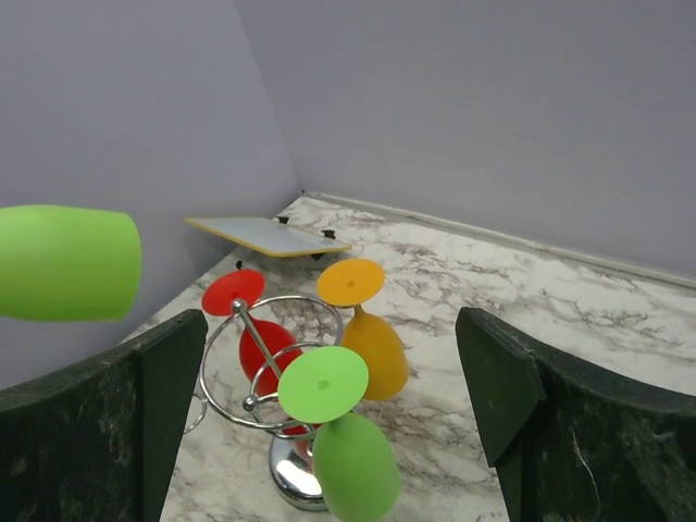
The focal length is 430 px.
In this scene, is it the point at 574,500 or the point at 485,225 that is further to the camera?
the point at 485,225

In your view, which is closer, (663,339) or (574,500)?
(574,500)

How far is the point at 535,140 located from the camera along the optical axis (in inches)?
26.92

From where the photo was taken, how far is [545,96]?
2.073 ft

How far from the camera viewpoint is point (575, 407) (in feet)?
0.25

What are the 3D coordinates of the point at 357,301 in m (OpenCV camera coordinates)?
(0.007, 0.039, 0.435)

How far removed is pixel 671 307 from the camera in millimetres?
626

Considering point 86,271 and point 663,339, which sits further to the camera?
point 663,339

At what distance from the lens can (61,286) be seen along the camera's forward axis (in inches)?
10.27

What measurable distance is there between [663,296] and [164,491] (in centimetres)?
74.7

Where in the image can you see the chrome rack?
(270, 359)

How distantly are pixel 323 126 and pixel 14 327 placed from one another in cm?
70.5

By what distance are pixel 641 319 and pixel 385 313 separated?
15.15 inches

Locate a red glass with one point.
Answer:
[248,327]

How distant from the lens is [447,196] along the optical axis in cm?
86.8

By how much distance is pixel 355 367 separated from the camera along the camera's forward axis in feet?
1.14

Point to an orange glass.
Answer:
(375,351)

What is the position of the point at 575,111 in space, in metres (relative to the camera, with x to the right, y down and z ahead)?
(0.330, -0.221, 0.619)

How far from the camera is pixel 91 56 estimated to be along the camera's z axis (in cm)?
71.0
